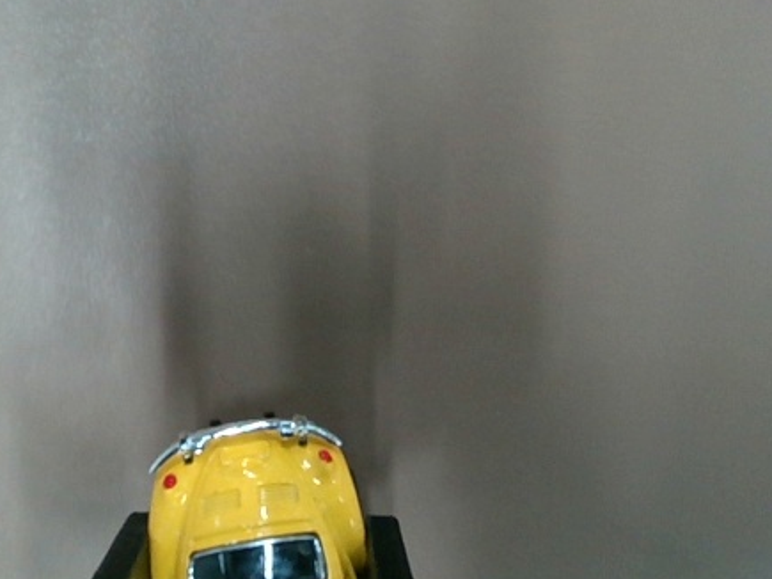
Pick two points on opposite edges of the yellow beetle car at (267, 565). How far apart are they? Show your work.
Physical span ~ 4.3 cm
Endpoints: (151, 573), (363, 560)
Apparent span = sqrt((363 - 151)**2 + (573 - 560)**2) = 212 px
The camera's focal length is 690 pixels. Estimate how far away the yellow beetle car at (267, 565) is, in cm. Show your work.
Distance = focal length * physical span / apparent span = 690 * 4.3 / 212 = 14.0 cm
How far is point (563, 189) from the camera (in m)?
0.178
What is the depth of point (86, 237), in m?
0.167
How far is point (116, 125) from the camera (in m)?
0.164
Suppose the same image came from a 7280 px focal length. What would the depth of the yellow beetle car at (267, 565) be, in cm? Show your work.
Distance = focal length * physical span / apparent span = 7280 * 4.3 / 212 = 147.7 cm
